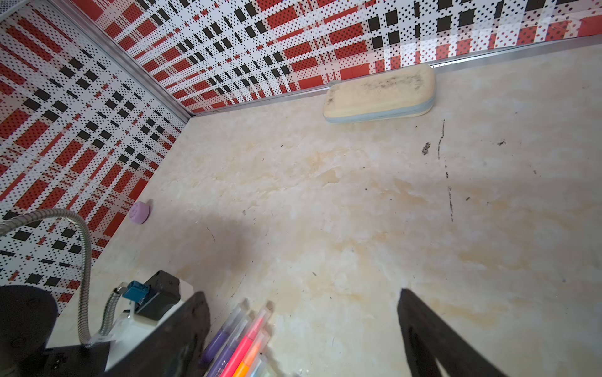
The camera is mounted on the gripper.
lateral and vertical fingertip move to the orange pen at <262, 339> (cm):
5.3 to the left, then 19.1 down
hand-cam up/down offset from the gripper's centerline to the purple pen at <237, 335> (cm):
20.6 down
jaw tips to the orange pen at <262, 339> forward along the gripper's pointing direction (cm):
9.3
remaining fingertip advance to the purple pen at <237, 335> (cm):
10.5
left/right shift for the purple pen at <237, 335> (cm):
9.0 to the left
